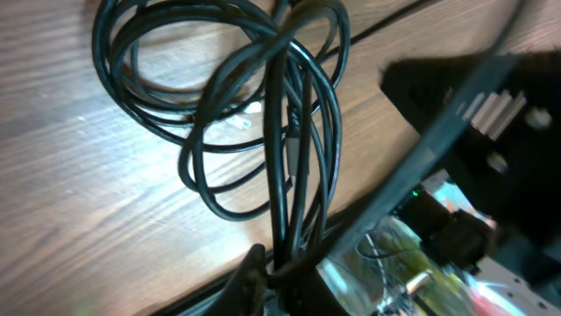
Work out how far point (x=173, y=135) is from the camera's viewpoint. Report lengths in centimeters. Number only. 21.3
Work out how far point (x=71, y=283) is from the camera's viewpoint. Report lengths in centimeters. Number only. 26.1
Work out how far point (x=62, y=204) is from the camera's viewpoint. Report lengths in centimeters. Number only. 20.9
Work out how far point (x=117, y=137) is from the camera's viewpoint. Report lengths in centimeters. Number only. 19.8
